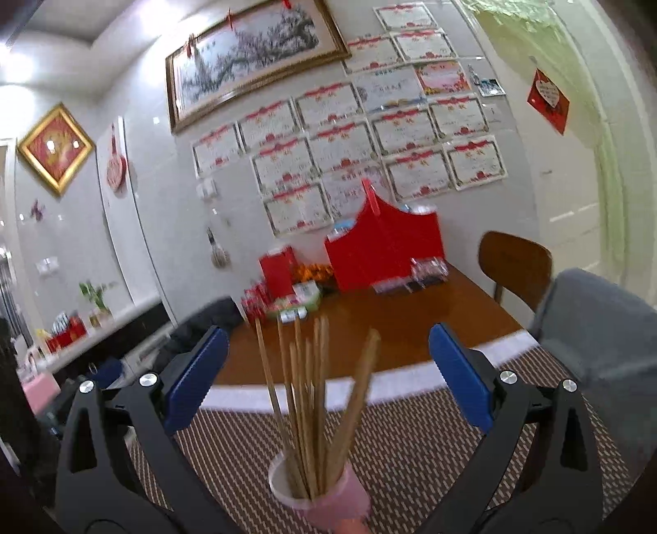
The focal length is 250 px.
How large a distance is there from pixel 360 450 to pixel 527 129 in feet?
4.482

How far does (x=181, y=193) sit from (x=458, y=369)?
1350 millimetres

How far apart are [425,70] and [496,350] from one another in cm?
109.3

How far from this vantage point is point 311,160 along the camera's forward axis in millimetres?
1002

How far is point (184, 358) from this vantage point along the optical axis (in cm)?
8.0

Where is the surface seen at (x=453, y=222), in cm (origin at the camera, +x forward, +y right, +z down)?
(98.2, 52.4, -13.5)

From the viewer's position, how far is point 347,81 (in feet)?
2.953

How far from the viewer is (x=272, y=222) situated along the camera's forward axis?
3.558ft

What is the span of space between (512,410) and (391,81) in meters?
1.155

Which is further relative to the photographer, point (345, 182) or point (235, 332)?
point (345, 182)

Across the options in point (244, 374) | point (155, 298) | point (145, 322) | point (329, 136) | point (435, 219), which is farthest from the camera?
point (155, 298)

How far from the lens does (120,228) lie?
3.853ft

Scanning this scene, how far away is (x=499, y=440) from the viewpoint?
40 millimetres

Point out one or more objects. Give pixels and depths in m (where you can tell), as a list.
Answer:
- brown striped placemat (410,443): 0.261 m
- grey sleeve (595,328)
- pink cup (324,497)

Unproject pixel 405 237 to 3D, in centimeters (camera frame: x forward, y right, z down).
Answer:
(82.7, 25.2, -5.7)

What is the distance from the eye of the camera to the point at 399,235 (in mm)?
826

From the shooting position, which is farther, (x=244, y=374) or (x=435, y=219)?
(x=435, y=219)

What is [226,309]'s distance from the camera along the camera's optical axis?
92.7 centimetres
